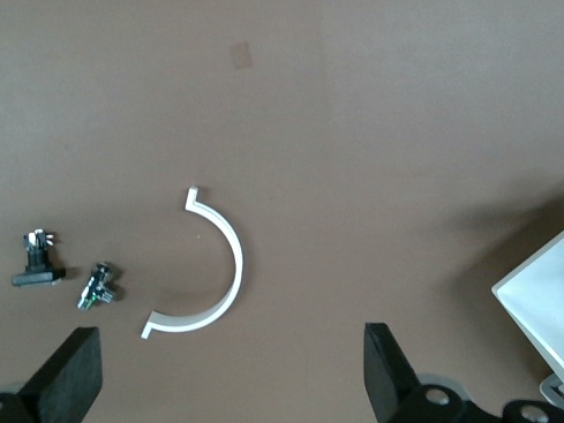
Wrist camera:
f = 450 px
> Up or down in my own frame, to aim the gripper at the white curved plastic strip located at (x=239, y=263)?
Down.
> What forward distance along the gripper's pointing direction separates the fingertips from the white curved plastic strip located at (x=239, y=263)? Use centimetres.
36.6 cm.
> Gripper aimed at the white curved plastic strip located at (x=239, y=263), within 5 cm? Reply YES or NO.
NO.
